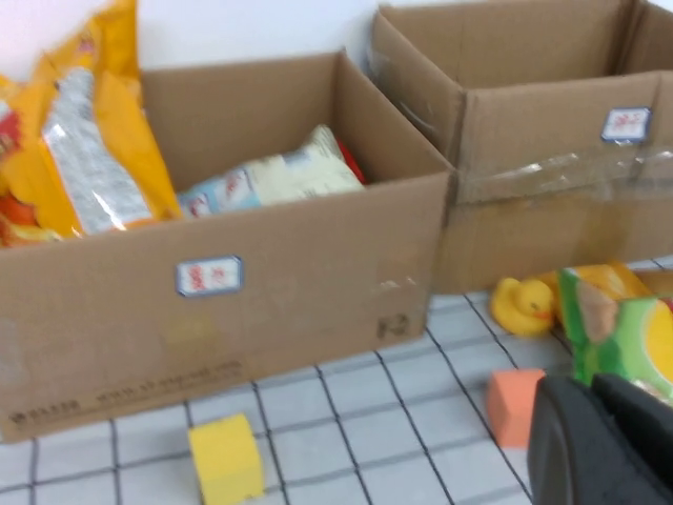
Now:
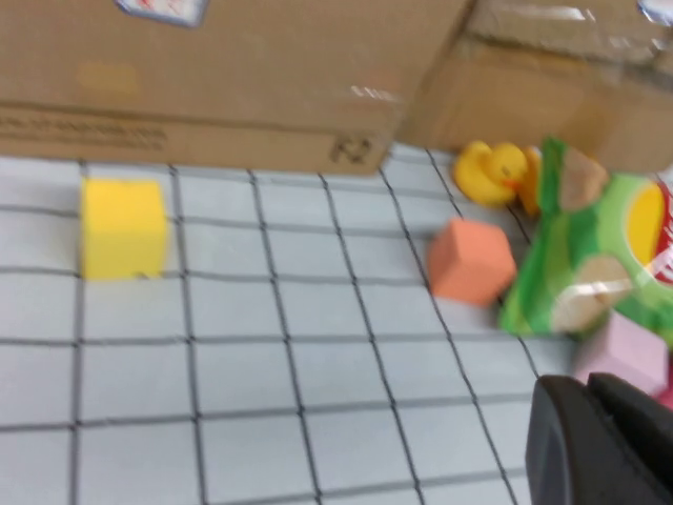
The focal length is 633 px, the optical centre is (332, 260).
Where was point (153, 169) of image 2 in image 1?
[239, 391]
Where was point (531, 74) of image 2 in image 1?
[533, 216]
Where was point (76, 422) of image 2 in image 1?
out of view
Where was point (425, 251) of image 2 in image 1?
[483, 402]
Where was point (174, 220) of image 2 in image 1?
[264, 435]
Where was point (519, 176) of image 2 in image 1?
[548, 307]
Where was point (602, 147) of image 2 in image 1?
[624, 245]
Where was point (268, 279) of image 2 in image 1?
[352, 470]
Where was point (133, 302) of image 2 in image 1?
out of view
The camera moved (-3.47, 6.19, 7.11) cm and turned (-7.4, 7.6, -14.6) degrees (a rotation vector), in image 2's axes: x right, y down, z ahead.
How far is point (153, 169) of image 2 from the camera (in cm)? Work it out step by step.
In image 1: (239, 391)
Lens distortion: small
Without the rotation = (239, 391) rotated by (7.4, -7.6, 14.6) degrees = (133, 272)
Shift in y = 272 - 169 = 103 px
Pixels from centre = 272 - 260 = 12 px
Depth = (focal length * move down - pixels from centre * move ahead) / shift = (633 * 6.19 - 12 * 7.11) / 103 = (3918.27 - 85.32) / 103 = 3832.95 / 103 = 37.2 cm
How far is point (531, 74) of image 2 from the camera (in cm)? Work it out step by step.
In image 1: (533, 216)
Lens distortion: small
Without the rotation = (533, 216) rotated by (7.4, -7.6, 14.6) degrees = (461, 177)
Shift in y = 177 - 74 = 103 px
Pixels from centre = 177 - 260 = -83 px
Depth = (focal length * move down - pixels from centre * move ahead) / shift = (633 * 6.19 - (-83) * 7.11) / 103 = (3918.27 - (-590.13)) / 103 = 4508.4 / 103 = 43.8 cm
